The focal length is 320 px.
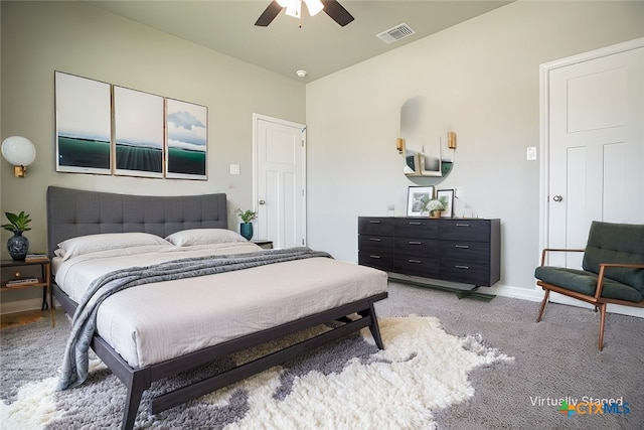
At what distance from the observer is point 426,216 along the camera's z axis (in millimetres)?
3840

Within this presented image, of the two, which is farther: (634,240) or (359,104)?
(359,104)

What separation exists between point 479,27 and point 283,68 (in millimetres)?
2661

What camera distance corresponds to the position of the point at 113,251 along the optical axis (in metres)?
2.75

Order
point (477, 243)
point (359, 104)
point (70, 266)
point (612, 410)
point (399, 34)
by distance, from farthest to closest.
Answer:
point (359, 104) → point (399, 34) → point (477, 243) → point (70, 266) → point (612, 410)

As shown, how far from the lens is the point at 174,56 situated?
3.91 metres

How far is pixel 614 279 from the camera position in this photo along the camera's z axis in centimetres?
240

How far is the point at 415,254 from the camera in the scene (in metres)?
3.62

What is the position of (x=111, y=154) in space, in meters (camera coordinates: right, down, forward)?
(-2.26, -0.65, 3.42)

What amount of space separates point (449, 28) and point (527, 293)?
3077 mm

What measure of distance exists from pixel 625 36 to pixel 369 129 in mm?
2682

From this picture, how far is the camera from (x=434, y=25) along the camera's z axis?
3.67 meters

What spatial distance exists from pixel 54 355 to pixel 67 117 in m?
2.32

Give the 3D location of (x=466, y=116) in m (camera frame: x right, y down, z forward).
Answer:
(1.65, -1.12, 3.64)

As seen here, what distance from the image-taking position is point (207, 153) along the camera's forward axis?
420 centimetres

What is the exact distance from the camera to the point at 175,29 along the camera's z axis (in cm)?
374

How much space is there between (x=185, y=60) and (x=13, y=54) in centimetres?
163

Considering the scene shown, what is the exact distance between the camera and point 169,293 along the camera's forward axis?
1516 millimetres

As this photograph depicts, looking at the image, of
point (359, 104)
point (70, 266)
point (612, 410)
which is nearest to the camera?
point (612, 410)

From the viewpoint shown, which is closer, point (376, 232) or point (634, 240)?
point (634, 240)

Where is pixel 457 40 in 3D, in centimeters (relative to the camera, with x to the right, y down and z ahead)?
(156, -200, 367)

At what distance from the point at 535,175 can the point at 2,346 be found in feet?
15.1
